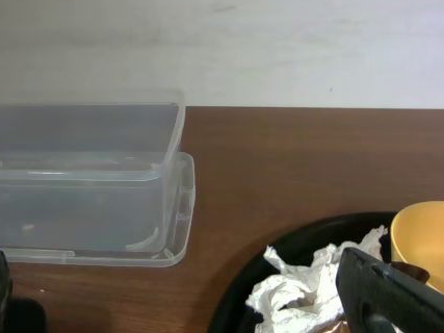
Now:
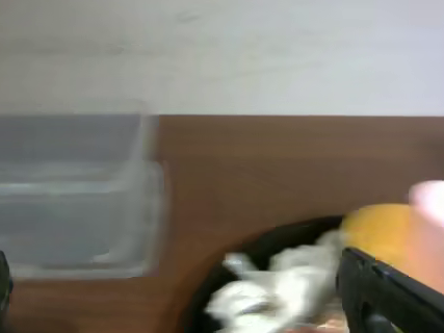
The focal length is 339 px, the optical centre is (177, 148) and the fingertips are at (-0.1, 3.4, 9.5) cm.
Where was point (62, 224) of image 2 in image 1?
[97, 212]
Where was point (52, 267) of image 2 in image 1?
[86, 255]
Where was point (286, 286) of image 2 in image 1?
[327, 282]
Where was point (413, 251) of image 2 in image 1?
out of view
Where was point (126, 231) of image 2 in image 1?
[160, 221]
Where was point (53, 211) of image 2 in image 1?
[89, 200]
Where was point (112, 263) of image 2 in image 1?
[146, 253]
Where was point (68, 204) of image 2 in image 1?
[104, 193]
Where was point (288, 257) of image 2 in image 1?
[330, 253]
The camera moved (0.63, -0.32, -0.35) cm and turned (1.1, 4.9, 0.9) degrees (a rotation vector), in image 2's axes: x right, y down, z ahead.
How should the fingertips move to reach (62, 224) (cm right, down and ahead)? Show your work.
Match in image 1: (97, 212)
Lens distortion: small
With the camera's turn undone = (97, 212) rotated by (-1.1, -4.9, -0.9) degrees = (66, 222)
Disparity in x = 66 - 62 = 4 px, too small to triangulate
Depth ≈ 29.0 cm
Right of the camera = (x - centre x) * depth / focal length = (62 - 177) * 29.0 / 339 = -9.8 cm
Down from the camera = (y - centre y) * depth / focal length = (224 - 148) * 29.0 / 339 = 6.5 cm
Offset = (right, down, depth) - fingertips = (-9.8, 6.5, 29.0) - (-0.1, 3.4, 9.5) = (-9.7, 3.1, 19.5) cm
Between the fingers? no
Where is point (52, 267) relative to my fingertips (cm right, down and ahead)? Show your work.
Match in image 1: (86, 255)
Lens distortion: small
With the camera's turn undone = (86, 255) rotated by (-1.1, -4.9, -0.9) degrees = (55, 267)
Disparity in x = 55 - 52 = 3 px, too small to triangulate
Depth ≈ 30.8 cm
Right of the camera = (x - centre x) * depth / focal length = (52 - 177) * 30.8 / 339 = -11.4 cm
Down from the camera = (y - centre y) * depth / focal length = (267 - 148) * 30.8 / 339 = 10.8 cm
Offset = (right, down, depth) - fingertips = (-11.4, 10.8, 30.8) - (-0.1, 3.4, 9.5) = (-11.3, 7.4, 21.3) cm
Between the fingers? no
